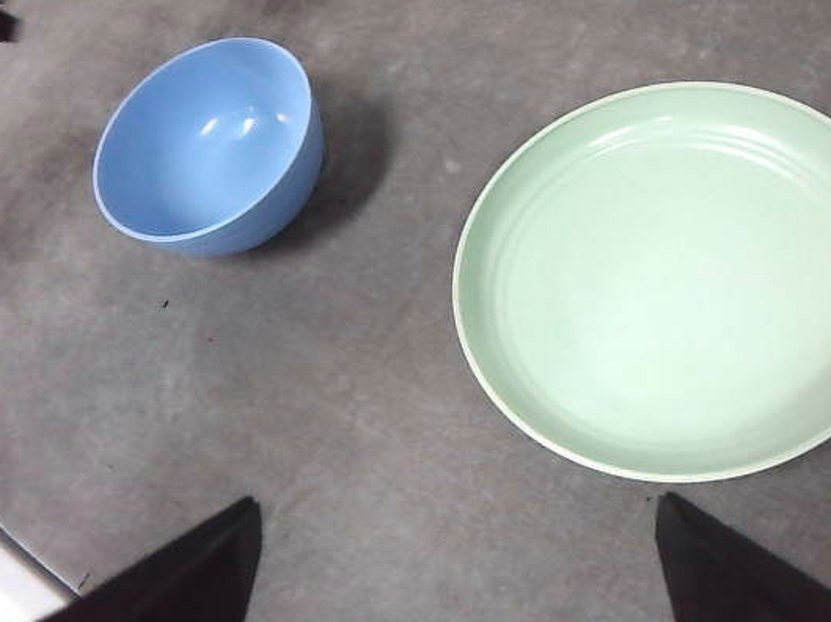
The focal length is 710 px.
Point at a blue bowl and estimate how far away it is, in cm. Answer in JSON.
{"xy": [206, 162], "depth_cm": 44.4}
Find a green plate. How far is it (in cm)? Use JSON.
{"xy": [688, 264], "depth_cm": 34.1}
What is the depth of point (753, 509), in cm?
29.6
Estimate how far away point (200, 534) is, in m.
0.106
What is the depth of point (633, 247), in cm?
35.2
